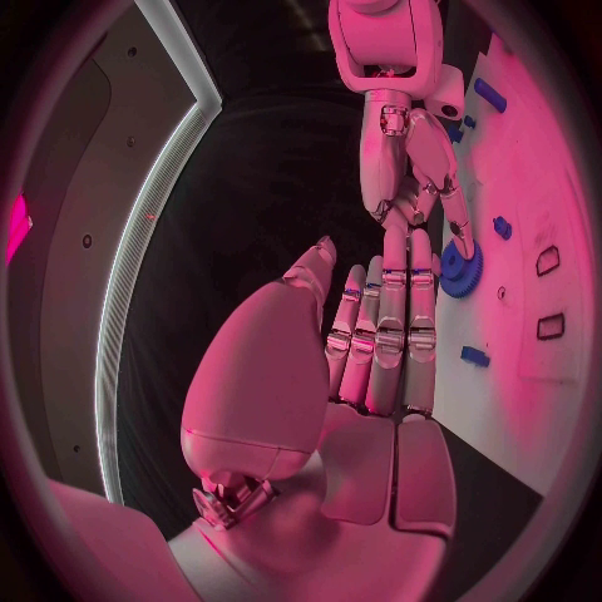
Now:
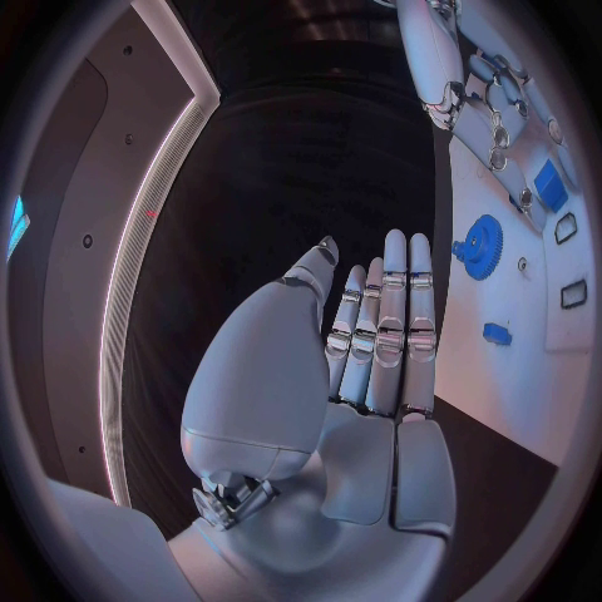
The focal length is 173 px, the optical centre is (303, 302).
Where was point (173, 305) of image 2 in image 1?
[171, 308]
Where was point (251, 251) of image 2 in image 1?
[249, 257]
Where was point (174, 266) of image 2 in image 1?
[173, 269]
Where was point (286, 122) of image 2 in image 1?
[286, 130]
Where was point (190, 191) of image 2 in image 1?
[189, 195]
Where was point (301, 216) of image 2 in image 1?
[299, 223]
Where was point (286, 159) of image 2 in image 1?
[285, 167]
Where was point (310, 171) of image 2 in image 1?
[308, 179]
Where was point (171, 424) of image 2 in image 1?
[166, 426]
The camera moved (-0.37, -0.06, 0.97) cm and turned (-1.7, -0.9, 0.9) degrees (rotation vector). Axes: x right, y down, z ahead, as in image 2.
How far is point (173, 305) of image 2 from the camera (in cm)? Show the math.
Same point in image 1: (171, 308)
Lens distortion: too large to triangulate
Depth ≈ 71.4 cm
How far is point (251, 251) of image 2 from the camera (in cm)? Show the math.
Same point in image 1: (249, 257)
Lens distortion: too large to triangulate
Depth ≈ 64.8 cm
